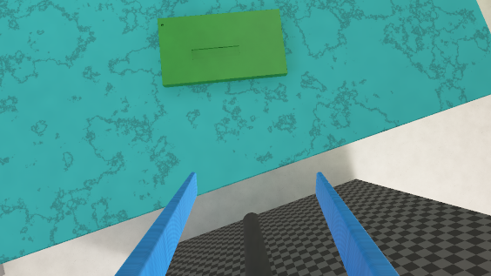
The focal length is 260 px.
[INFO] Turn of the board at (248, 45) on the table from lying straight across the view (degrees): 6 degrees
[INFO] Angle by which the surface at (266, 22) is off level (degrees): 0 degrees
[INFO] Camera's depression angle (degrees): 88 degrees
